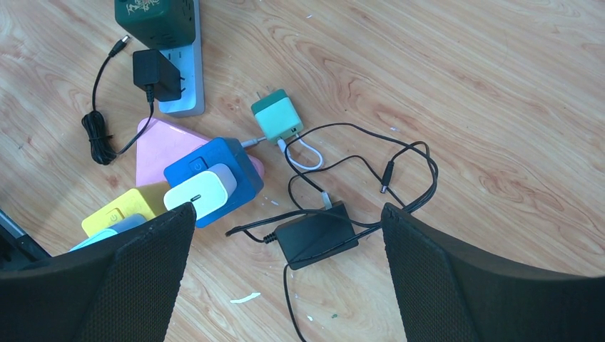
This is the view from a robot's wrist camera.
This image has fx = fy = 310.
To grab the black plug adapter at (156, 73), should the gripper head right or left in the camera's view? Left
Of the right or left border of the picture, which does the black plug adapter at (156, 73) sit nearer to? Left
